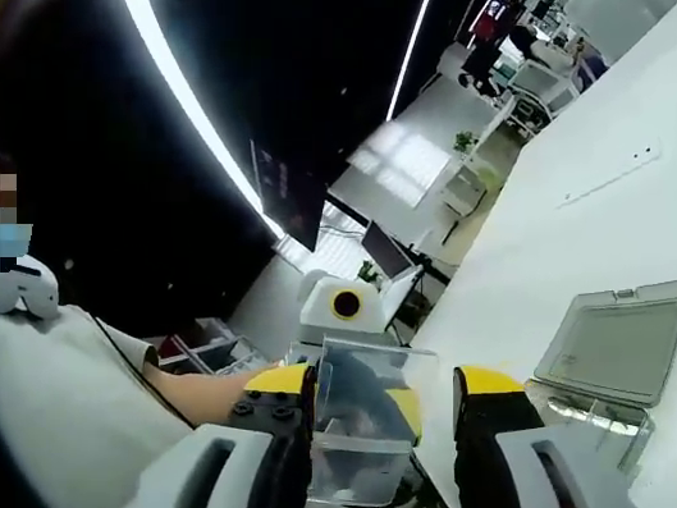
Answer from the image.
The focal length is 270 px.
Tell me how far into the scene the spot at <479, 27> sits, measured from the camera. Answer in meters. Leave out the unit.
1.63
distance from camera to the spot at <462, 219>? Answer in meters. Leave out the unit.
4.37
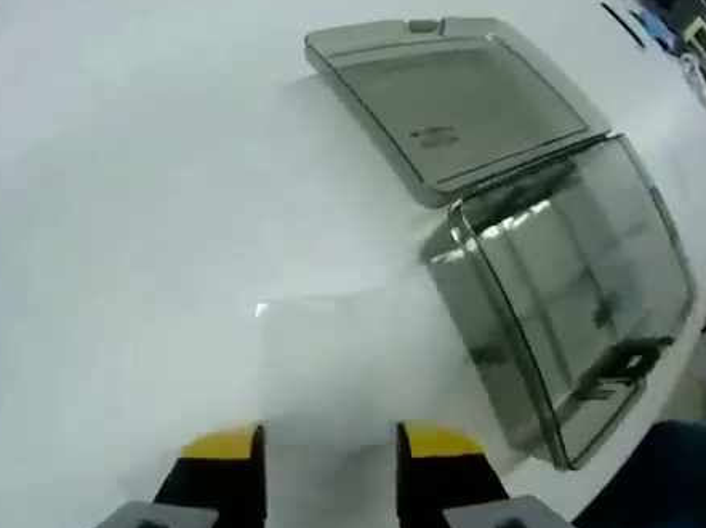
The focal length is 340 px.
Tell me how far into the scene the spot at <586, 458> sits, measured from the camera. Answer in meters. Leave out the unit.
0.09
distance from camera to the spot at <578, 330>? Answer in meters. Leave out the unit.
0.16
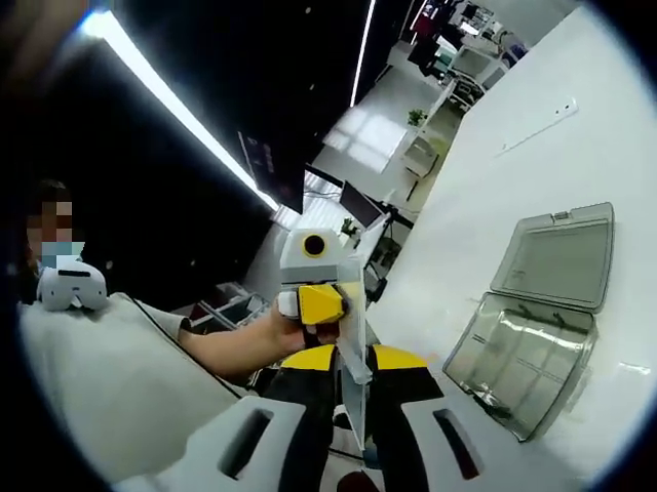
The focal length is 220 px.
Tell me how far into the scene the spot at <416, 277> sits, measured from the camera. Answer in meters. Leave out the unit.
0.58
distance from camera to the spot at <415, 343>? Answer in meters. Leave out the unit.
0.40
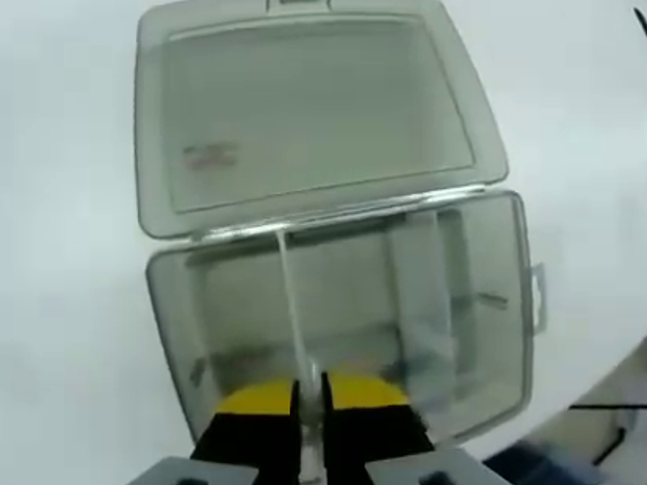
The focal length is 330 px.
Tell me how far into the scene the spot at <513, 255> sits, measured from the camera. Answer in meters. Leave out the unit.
0.14
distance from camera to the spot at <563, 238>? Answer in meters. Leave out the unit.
0.20
